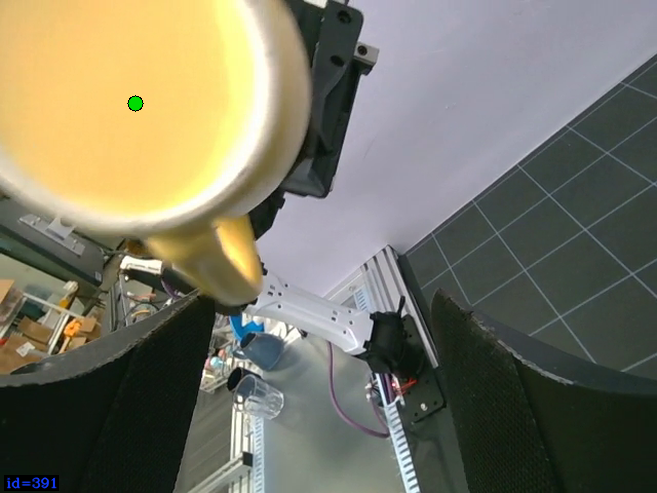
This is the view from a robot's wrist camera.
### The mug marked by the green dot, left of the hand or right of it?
Looks like left.

